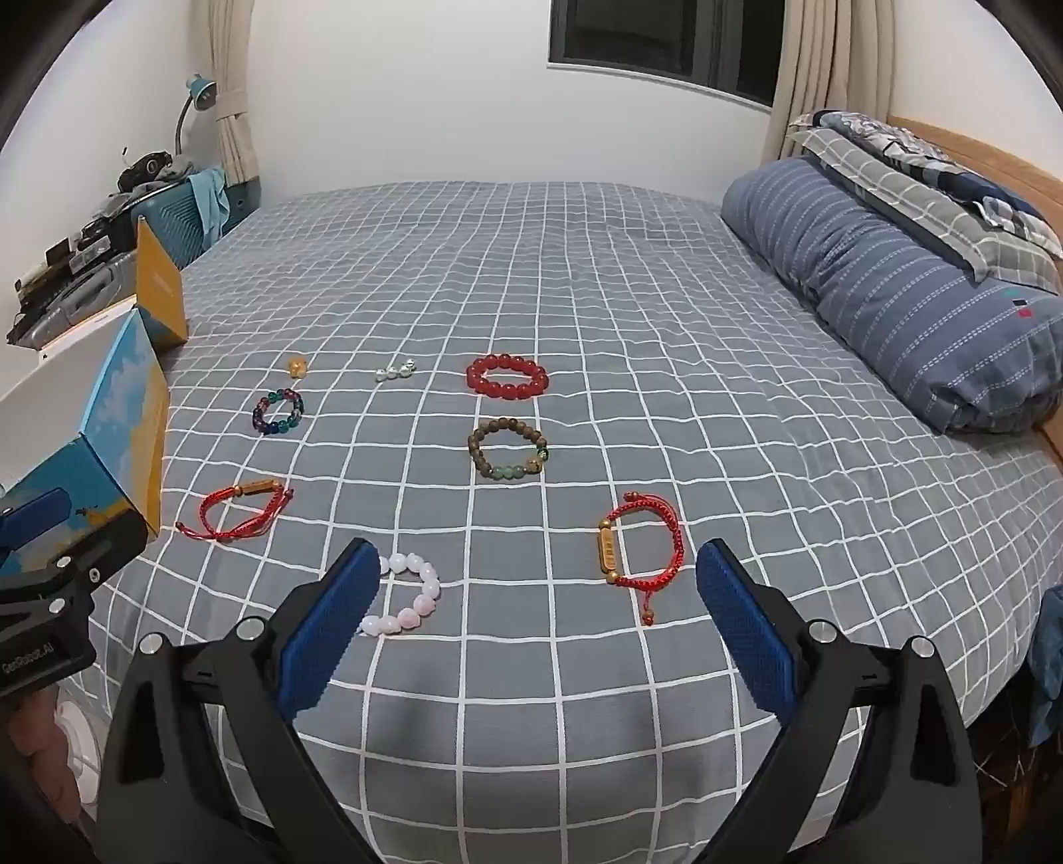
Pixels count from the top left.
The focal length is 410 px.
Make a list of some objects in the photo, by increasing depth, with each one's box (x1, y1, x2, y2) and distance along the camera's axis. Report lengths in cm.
- red braided bracelet: [175, 480, 294, 542], 23.9 cm
- red braided bracelet: [599, 491, 684, 626], 28.0 cm
- brown bead bracelet: [468, 417, 549, 480], 29.2 cm
- dark multicolored bead bracelet: [252, 388, 304, 435], 30.6 cm
- red bead bracelet: [466, 353, 549, 400], 38.0 cm
- small orange bead: [288, 356, 308, 379], 38.2 cm

